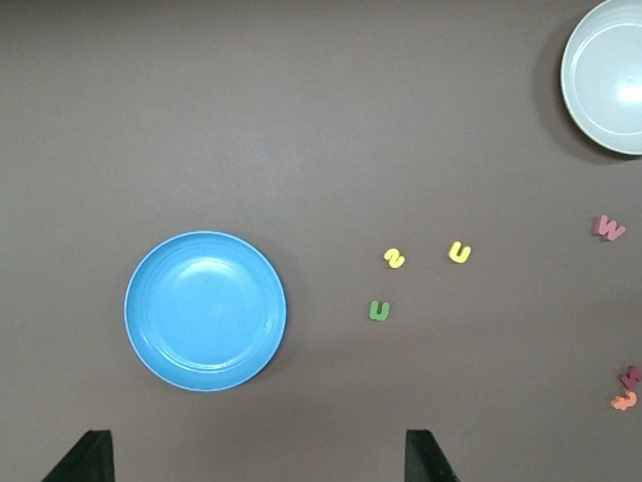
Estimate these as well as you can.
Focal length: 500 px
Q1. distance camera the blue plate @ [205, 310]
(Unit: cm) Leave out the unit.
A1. 61.6

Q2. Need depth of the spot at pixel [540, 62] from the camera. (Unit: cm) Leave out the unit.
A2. 64.8

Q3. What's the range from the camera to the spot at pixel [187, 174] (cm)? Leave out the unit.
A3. 61.8

